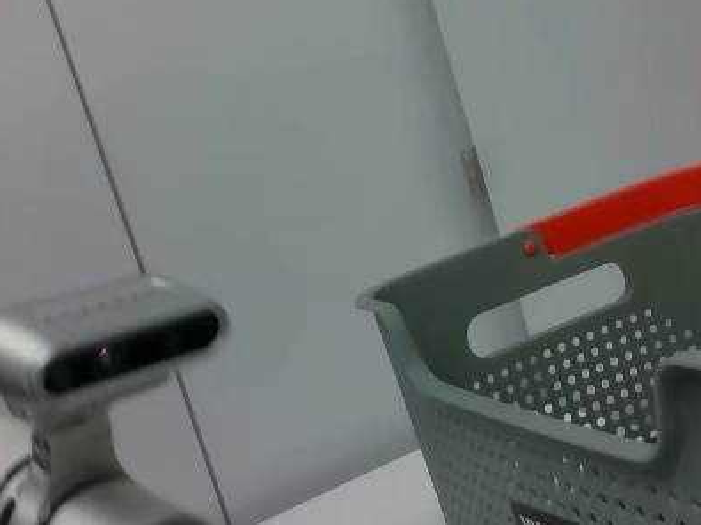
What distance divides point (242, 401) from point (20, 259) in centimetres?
21.0

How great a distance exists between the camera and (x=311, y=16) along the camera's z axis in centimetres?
89.0

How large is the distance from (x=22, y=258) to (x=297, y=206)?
0.221m

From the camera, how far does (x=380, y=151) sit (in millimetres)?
918

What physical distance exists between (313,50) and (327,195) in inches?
4.82

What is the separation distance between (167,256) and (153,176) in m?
0.065

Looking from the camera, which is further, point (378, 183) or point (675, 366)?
point (378, 183)

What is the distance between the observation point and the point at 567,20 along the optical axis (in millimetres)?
764

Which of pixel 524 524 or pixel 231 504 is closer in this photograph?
pixel 524 524

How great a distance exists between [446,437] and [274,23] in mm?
471

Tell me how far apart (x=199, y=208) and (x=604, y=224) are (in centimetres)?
35.5

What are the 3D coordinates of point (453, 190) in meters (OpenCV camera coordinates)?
(0.091, -0.063, 0.942)

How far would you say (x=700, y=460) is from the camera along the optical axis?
1.100 feet

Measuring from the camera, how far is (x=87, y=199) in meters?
0.840

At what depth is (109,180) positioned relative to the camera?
84.5cm

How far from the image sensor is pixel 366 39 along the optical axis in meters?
0.907

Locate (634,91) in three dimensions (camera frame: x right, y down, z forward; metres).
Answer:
(0.194, -0.117, 0.727)

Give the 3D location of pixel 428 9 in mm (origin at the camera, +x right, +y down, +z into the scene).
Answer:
(68, -220, 923)

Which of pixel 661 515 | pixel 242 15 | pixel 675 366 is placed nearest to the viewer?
pixel 675 366

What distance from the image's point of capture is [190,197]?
0.867 meters

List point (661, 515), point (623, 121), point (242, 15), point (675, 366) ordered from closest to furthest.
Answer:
point (675, 366) < point (661, 515) < point (623, 121) < point (242, 15)

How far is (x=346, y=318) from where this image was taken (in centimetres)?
91.8

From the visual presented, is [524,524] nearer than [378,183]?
Yes
